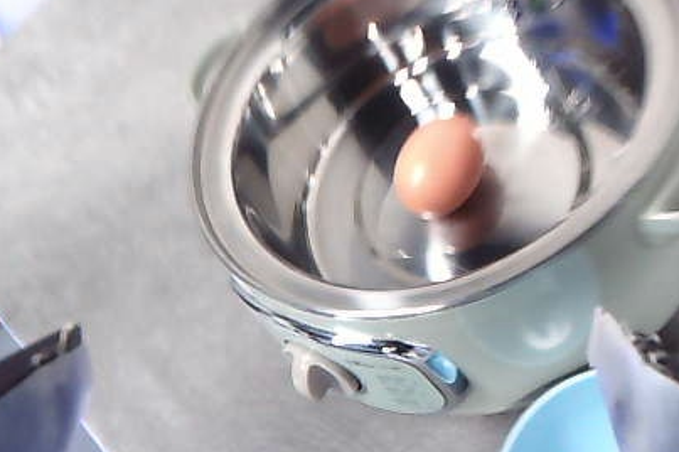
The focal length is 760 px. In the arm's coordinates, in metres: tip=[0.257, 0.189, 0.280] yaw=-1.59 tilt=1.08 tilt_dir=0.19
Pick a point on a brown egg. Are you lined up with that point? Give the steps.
Brown egg: pixel (438, 166)
Spot straight below the gripper: below the image
Error right in the image ~ -0.016 m
Error up in the image ~ 0.184 m
Image right, in the arm's axes = (cos(yaw), sin(yaw)) = (cos(-1.59), sin(-1.59)) = (-0.019, -1.000)
Image up, in the arm's axes = (-sin(yaw), cos(yaw)) = (1.000, -0.019)
Move = error right * image right + error up * image up = -0.016 * (-0.019, -1.000) + 0.184 * (1.000, -0.019) = (0.184, 0.013) m
Target = tip + move = (0.257, 0.189) + (0.184, 0.013) = (0.441, 0.202) m
Distance to move = sqrt(0.184**2 + 0.013**2) = 0.184 m
Lined up (within 0.02 m)? 0.184 >= 0.02, so no
